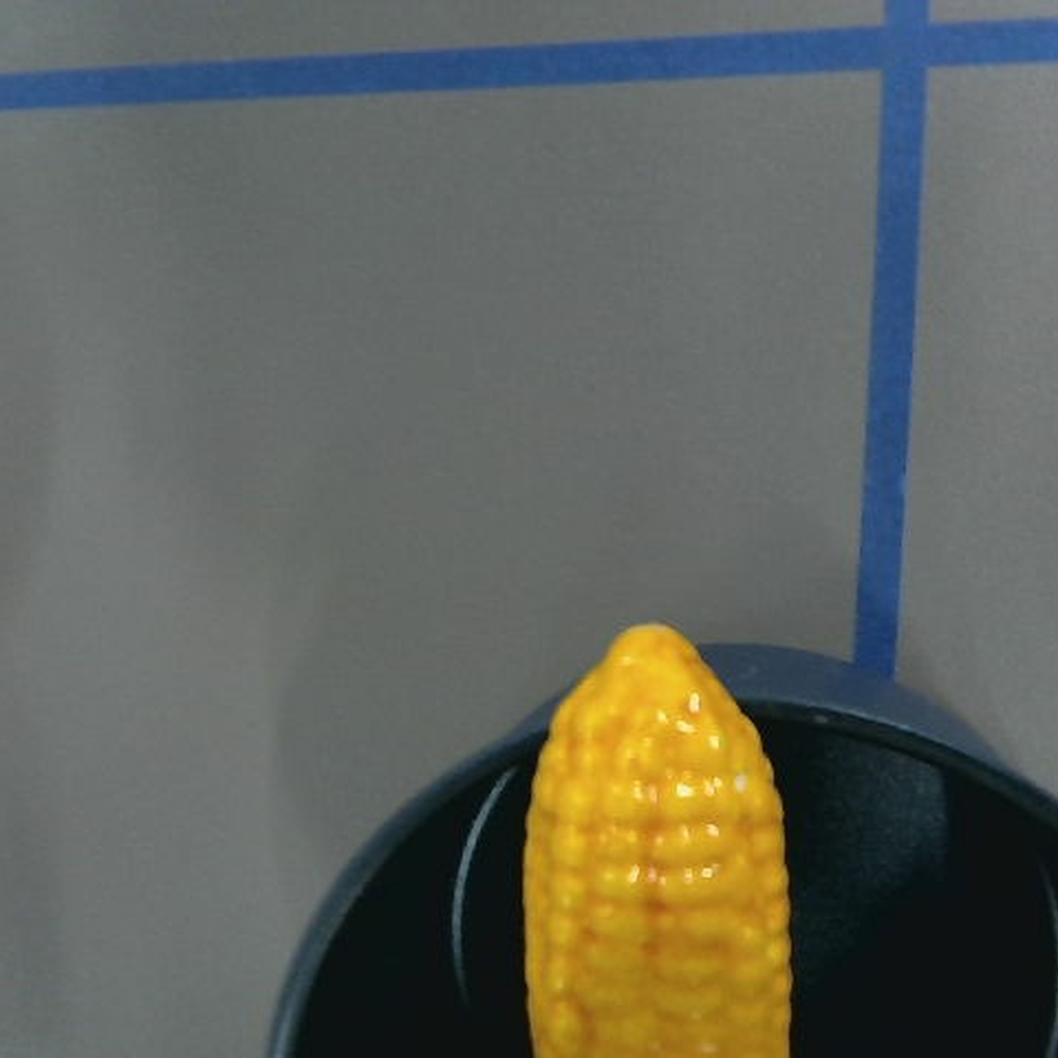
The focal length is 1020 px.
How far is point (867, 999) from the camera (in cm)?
24.7
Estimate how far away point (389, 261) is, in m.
0.261
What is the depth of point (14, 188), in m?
0.278
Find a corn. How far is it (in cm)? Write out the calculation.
Position in the image: (655, 836)
Edges: (527, 841), (783, 841)
Apparent size = 783 - 527 = 256 px
Physical size ≈ 3.3 cm
Depth = focal length × physical size / apparent size = 1020 × 3.3 / 256 = 13.1 cm
